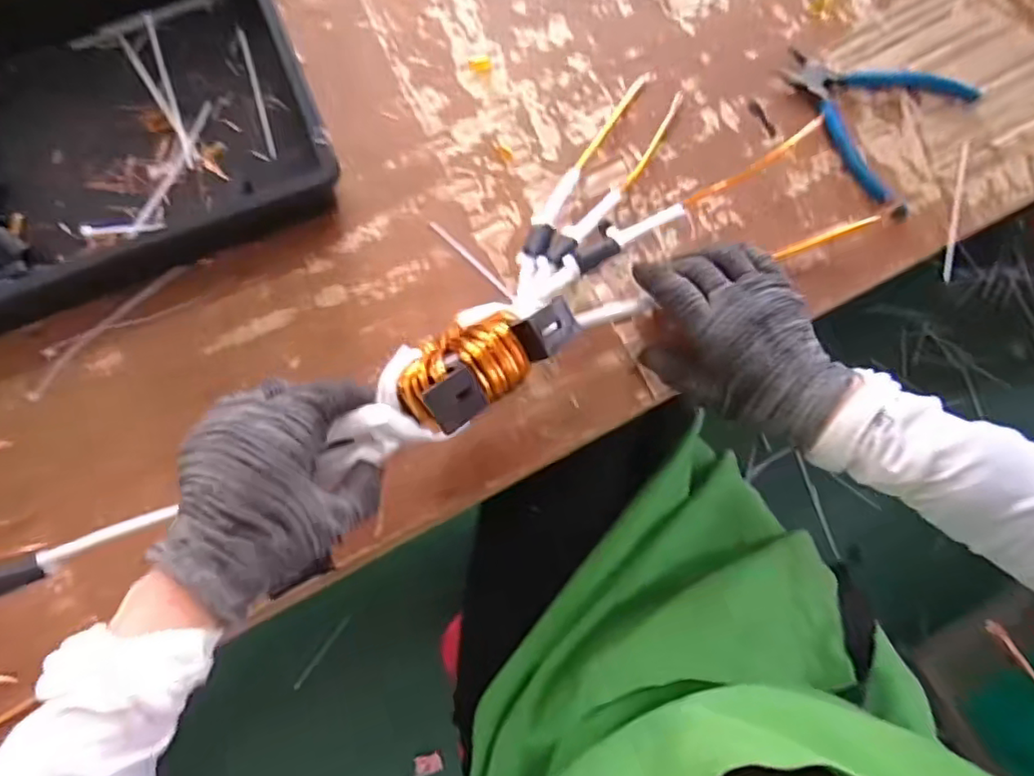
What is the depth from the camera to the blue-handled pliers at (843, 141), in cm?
48.3
